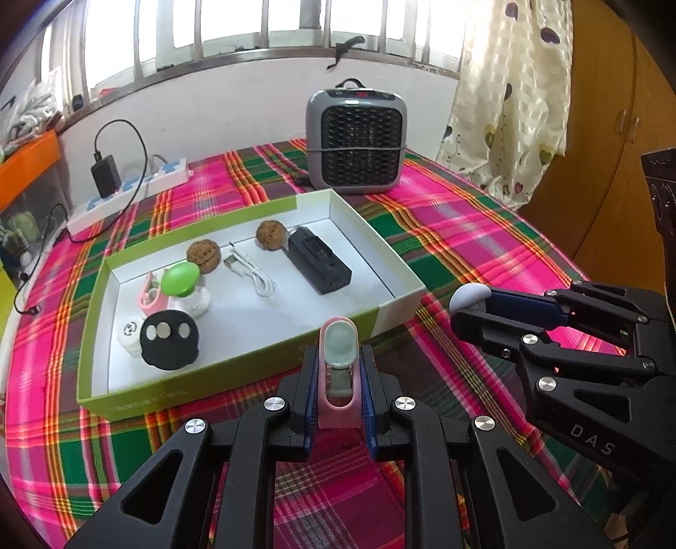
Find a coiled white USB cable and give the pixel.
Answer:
(254, 275)

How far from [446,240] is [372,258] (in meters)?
0.100

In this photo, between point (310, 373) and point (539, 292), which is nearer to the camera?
point (310, 373)

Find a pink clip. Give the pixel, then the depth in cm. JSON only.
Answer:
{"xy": [149, 296], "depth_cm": 16.8}

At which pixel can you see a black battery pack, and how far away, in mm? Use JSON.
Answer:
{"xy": [319, 264], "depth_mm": 192}

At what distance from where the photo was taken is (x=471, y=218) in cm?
29.5

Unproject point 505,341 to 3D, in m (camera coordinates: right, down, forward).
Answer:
(0.076, 0.025, 0.098)

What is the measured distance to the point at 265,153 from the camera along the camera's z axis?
0.429m

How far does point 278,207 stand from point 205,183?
0.203 meters

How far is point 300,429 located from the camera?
0.070m

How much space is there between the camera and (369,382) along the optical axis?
0.292 feet

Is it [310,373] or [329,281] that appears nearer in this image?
[310,373]

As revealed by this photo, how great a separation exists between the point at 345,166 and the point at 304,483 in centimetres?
29.2

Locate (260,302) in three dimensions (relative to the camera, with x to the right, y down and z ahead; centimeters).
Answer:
(-5.8, 1.1, 19.0)

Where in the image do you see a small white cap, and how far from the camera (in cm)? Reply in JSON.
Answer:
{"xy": [131, 334], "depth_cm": 13.9}

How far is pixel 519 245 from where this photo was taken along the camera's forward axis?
26.4 centimetres

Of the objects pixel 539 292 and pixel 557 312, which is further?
pixel 539 292

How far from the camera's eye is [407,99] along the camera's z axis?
52.9 cm

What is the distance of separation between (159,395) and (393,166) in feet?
1.024

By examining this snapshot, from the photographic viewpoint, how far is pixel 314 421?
7.9 centimetres

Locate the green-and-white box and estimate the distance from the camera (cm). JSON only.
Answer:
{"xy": [397, 313], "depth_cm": 16.4}

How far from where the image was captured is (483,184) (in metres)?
0.703
